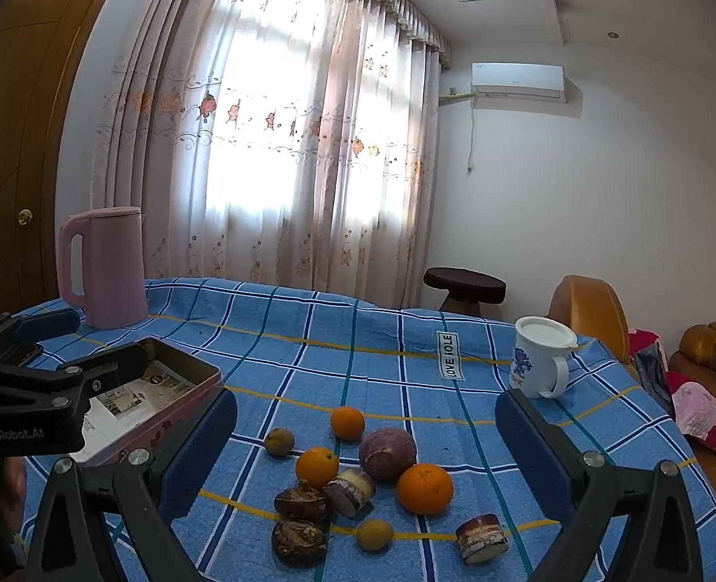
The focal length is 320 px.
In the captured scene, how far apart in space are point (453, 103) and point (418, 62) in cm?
54.8

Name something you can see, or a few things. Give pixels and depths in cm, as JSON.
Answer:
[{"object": "blue checked tablecloth", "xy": [309, 356], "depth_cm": 46.5}, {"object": "purple round fruit", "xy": [387, 453], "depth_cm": 23.2}, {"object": "tin", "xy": [156, 398], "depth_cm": 30.4}]

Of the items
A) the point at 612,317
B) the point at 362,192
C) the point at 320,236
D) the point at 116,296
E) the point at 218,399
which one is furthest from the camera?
the point at 362,192

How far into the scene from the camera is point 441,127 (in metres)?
2.48

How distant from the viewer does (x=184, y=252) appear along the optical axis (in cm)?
112.4

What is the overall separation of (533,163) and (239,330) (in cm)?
249.6

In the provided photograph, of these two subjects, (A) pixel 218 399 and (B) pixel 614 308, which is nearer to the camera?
(A) pixel 218 399

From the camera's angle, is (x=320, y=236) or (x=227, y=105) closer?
(x=227, y=105)

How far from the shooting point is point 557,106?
184.1 centimetres

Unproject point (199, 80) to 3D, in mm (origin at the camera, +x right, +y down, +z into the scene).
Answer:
(-655, -873, 956)

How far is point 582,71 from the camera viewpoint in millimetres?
1611

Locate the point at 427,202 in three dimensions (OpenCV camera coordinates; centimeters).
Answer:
(56.4, -72.8, 245.9)

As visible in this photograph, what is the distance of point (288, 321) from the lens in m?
0.53

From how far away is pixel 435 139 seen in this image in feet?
7.71

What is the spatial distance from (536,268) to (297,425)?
2425 millimetres

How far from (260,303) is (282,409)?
261 mm

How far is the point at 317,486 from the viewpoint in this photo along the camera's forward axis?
0.22 metres

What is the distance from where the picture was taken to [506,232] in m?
2.32
